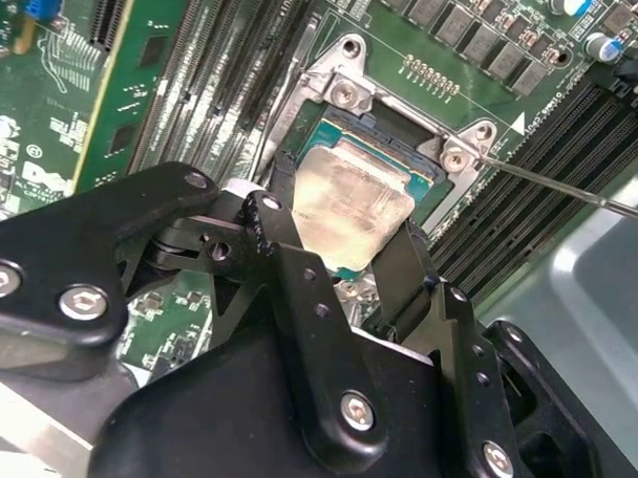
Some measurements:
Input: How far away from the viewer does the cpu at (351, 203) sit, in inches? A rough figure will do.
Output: 6
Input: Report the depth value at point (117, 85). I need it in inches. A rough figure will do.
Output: 4
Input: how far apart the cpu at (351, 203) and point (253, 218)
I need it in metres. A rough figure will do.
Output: 0.05
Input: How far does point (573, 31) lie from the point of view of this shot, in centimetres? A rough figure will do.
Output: 13
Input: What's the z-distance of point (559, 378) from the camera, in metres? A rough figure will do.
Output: 0.10
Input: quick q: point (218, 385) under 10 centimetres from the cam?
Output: Yep.
